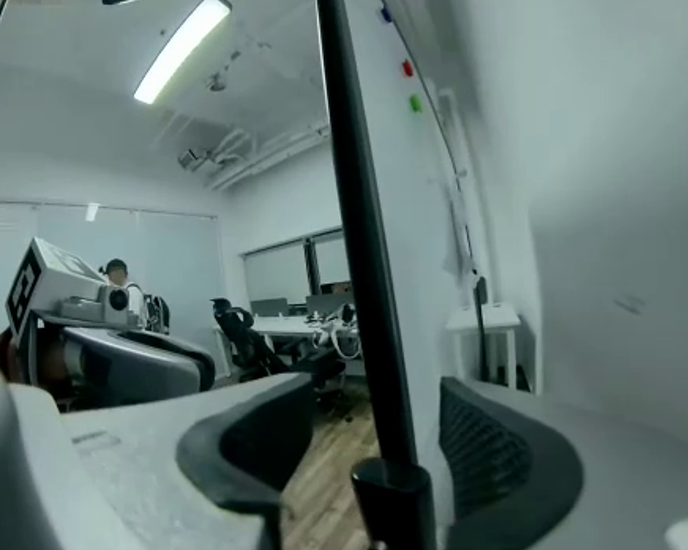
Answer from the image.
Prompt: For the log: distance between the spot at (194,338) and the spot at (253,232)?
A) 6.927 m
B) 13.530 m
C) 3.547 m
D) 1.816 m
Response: D)

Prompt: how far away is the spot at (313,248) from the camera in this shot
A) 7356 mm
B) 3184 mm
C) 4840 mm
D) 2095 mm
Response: B)

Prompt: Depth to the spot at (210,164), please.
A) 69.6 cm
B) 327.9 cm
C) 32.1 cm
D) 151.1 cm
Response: B)

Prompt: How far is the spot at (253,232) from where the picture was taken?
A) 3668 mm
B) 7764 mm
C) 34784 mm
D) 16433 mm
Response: A)

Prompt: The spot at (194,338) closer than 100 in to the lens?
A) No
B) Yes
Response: A)

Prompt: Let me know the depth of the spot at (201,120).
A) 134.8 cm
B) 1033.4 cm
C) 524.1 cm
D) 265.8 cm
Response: D)

